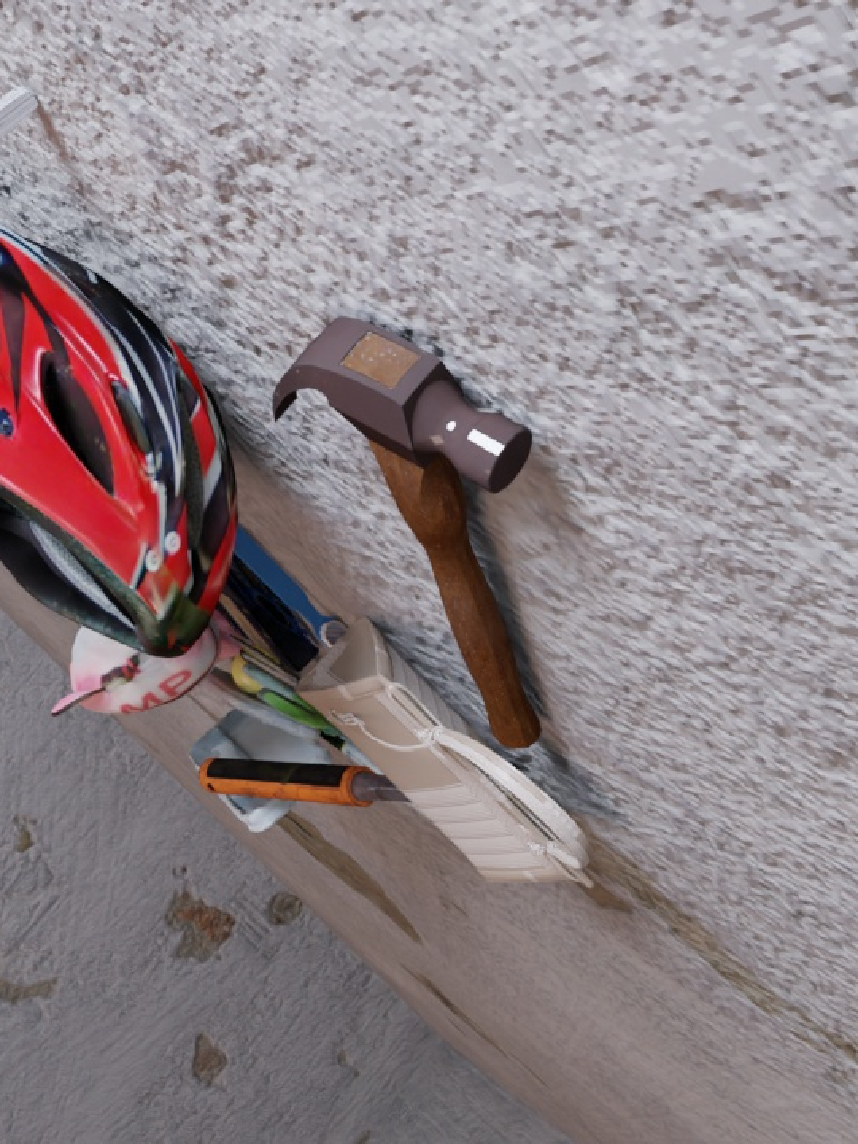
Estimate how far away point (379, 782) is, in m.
1.192
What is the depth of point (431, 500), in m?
0.631
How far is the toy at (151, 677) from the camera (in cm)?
113.2
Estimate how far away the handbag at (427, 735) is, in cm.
80.6
